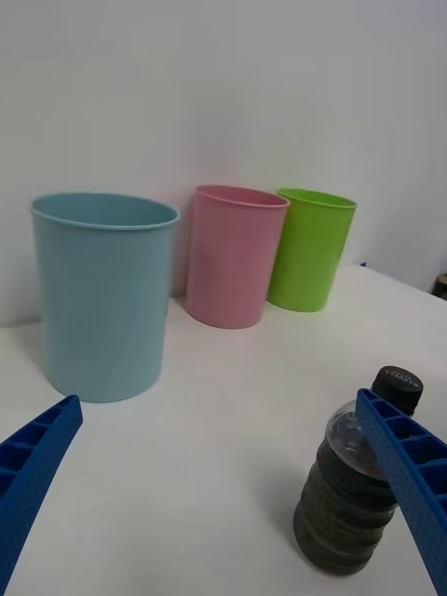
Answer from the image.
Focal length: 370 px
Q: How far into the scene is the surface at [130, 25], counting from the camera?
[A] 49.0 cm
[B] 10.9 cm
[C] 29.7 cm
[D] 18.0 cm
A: A
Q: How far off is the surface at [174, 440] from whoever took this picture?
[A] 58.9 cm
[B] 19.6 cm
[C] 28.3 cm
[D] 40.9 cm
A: D
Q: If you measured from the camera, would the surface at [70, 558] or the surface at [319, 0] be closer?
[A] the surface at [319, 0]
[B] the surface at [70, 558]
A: B
